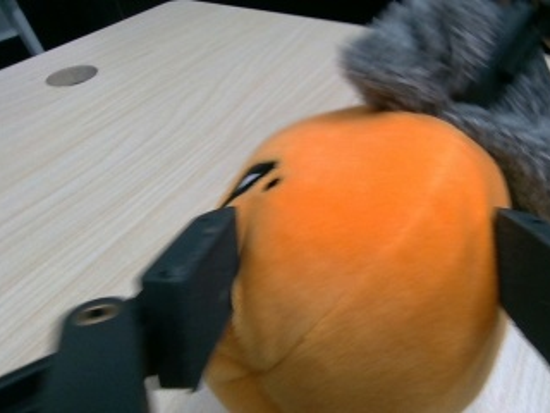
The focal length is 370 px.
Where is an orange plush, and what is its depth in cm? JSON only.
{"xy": [363, 332], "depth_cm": 7.8}
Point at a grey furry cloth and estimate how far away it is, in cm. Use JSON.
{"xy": [413, 62], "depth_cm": 12.5}
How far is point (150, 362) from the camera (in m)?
0.066
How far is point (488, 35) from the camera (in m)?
0.124
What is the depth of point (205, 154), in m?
0.293
